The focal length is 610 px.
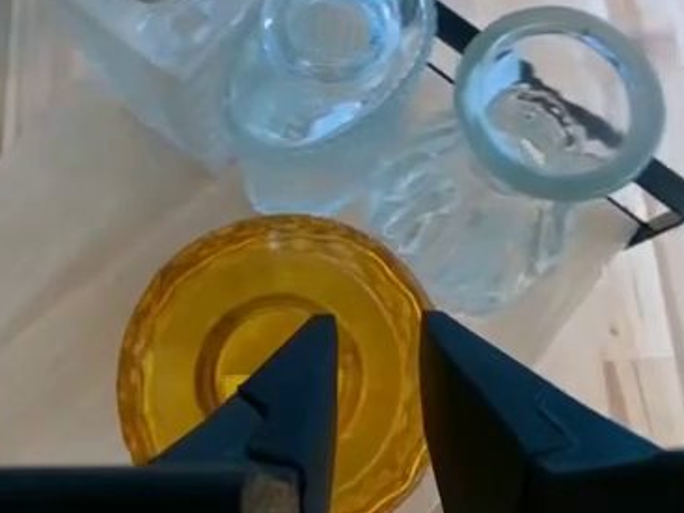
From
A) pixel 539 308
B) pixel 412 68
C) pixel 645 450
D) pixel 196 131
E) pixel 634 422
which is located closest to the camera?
pixel 645 450

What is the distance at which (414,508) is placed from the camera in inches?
7.84

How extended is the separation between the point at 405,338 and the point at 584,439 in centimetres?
6.1

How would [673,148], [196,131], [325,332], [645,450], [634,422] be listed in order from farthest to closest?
[673,148] → [634,422] → [196,131] → [325,332] → [645,450]

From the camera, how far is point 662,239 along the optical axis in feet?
1.226

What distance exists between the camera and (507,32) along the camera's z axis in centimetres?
11.2

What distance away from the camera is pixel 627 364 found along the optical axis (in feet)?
1.173

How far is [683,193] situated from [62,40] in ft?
1.216

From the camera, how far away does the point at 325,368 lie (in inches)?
3.26

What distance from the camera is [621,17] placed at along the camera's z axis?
1.329ft

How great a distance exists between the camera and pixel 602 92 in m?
0.114

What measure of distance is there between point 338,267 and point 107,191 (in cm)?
12.5

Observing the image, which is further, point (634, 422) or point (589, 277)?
point (634, 422)

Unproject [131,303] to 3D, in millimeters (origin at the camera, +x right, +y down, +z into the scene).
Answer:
(-73, 16, 209)

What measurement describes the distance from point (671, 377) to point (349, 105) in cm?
30.0

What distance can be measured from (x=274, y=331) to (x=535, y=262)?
0.078m

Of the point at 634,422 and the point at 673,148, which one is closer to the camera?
the point at 634,422

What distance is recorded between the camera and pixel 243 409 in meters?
0.070

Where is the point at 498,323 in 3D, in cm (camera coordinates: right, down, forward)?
(5.4, 2.3, 21.2)

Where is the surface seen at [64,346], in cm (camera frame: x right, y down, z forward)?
(-9.5, 3.1, 20.5)

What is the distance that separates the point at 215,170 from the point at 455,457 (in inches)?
6.29

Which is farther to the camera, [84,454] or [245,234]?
[84,454]

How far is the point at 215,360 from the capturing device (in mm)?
125
